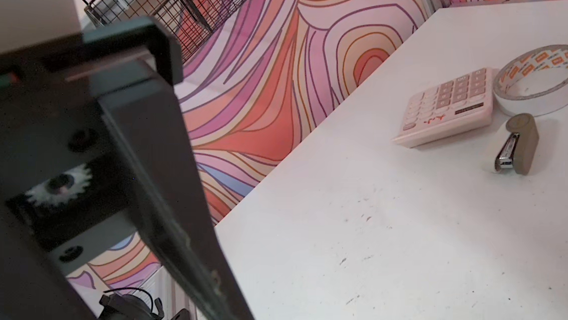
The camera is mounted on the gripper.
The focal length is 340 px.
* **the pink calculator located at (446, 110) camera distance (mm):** 444
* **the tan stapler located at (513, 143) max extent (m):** 0.062
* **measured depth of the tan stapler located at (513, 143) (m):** 0.351
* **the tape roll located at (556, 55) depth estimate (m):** 0.401
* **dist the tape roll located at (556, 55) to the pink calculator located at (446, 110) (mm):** 131
